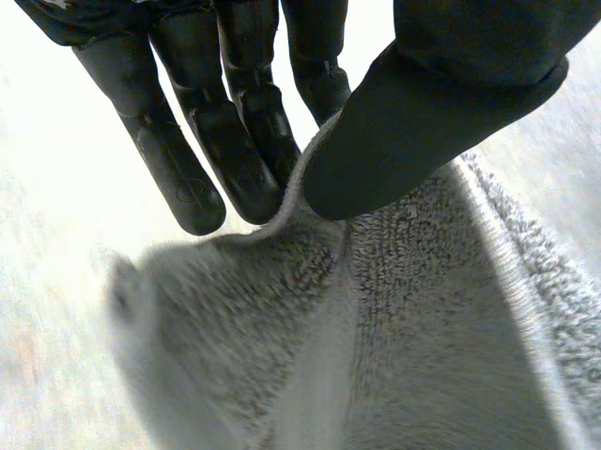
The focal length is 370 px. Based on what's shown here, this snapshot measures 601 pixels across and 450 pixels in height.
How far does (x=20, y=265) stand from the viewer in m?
0.45

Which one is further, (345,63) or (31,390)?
(345,63)

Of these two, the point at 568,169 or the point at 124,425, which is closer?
the point at 124,425

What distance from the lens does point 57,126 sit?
0.51 m

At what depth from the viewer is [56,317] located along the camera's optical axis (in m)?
0.45

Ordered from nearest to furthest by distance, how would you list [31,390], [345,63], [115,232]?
[31,390] → [115,232] → [345,63]

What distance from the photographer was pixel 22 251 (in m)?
0.46

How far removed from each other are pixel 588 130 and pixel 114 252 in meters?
1.26

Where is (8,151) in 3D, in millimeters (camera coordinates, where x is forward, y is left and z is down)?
(480, 385, -101)

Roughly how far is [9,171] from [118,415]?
0.34 meters

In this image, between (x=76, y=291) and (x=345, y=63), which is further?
(x=345, y=63)

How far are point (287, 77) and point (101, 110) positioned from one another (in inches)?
12.78

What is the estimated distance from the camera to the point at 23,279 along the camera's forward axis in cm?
44.8

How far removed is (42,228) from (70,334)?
0.14 metres

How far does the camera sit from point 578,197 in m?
0.96

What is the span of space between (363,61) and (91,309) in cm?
68.3

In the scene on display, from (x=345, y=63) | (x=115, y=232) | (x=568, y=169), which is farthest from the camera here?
(x=568, y=169)

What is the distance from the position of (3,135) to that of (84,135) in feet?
0.31

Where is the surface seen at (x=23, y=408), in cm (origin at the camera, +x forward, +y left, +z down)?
(41.4, 31.4, 20.5)

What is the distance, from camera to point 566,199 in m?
0.93

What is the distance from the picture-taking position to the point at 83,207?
1.628 ft

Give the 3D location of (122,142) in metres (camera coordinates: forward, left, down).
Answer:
(0.542, 0.265, -0.128)

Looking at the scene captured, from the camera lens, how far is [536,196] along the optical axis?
88.8cm
